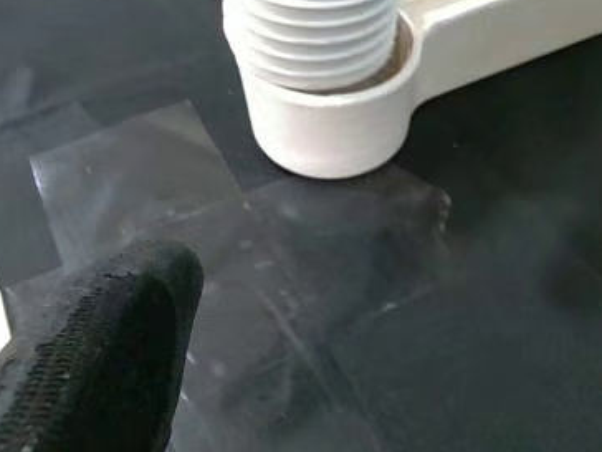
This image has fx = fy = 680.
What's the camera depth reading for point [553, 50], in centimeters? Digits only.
21.7
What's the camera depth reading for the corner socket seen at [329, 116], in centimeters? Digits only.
17.4
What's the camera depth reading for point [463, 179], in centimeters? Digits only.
19.6
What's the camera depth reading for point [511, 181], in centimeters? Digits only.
19.5
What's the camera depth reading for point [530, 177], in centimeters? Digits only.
19.6
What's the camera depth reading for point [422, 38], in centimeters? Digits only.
18.4
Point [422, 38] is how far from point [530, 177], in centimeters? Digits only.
5.4
